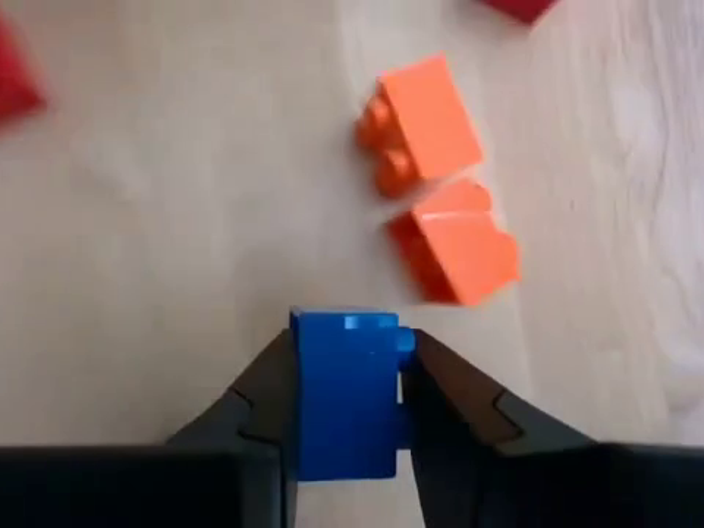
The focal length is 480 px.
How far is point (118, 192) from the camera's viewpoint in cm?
14.7

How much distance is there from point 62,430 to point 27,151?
0.292 ft

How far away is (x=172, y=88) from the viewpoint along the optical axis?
152mm

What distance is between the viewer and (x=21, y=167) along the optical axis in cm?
14.2

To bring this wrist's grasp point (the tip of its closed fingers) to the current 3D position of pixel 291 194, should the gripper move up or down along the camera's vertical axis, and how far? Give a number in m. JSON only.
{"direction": "up", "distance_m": 0.042}

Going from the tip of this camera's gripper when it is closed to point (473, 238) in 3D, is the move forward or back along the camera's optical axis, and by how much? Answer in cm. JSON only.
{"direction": "forward", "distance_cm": 2.5}

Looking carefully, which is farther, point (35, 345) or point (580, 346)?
point (580, 346)

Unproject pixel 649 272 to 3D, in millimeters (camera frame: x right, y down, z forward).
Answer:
(104, 3, 178)

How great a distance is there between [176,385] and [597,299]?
14.6 cm

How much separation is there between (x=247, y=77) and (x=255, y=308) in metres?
0.077

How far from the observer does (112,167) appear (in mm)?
147

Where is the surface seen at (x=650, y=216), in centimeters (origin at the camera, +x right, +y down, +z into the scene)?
(10.6, -1.7, 17.9)

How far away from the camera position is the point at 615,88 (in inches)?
7.08

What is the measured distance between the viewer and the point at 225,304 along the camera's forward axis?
151mm

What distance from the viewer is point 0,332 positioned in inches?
5.43

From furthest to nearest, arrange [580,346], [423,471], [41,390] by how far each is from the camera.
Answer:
1. [580,346]
2. [41,390]
3. [423,471]

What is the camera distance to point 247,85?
0.156m

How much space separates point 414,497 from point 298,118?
0.132 m

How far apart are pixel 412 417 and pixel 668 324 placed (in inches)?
5.20

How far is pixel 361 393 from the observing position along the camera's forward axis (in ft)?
0.298

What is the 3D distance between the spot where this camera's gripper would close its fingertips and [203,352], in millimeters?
63

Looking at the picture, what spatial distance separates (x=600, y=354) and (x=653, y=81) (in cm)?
10.1

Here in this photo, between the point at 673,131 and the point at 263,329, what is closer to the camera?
the point at 263,329

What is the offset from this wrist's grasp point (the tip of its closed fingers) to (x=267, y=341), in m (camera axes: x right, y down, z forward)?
(-0.028, 0.006, 0.043)

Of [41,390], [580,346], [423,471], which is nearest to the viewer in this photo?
[423,471]

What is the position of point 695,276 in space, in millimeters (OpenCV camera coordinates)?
(122, 4, 181)
